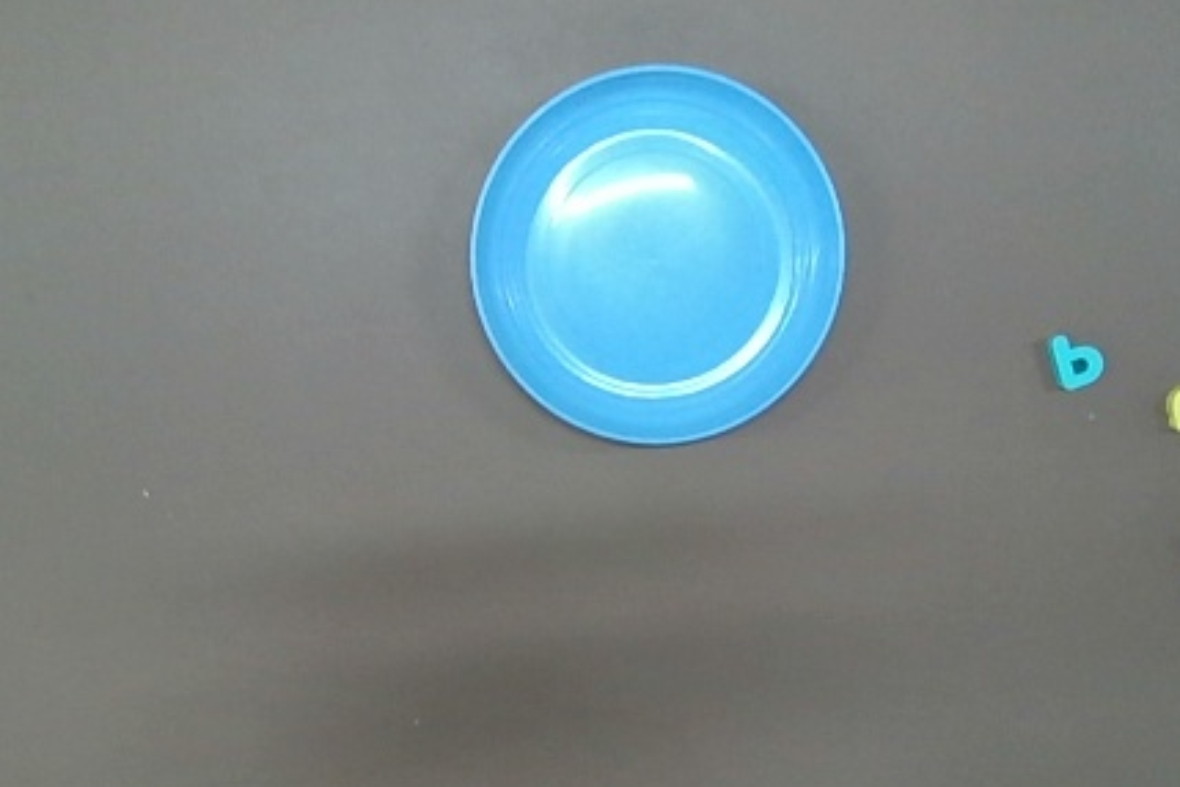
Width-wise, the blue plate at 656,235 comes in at 20cm.
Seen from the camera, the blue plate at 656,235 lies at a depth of 57cm.
